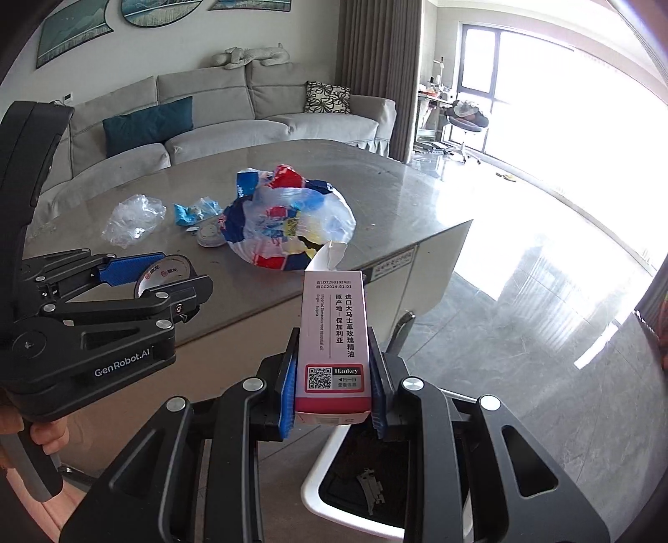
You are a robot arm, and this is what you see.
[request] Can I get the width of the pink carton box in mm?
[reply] 27 millimeters.
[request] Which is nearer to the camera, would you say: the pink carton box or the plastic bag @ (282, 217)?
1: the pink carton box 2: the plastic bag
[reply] 1: the pink carton box
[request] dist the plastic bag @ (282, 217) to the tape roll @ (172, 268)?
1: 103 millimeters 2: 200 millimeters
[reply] 1: 103 millimeters
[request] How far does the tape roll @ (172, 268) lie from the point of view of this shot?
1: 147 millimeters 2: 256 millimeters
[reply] 1: 147 millimeters
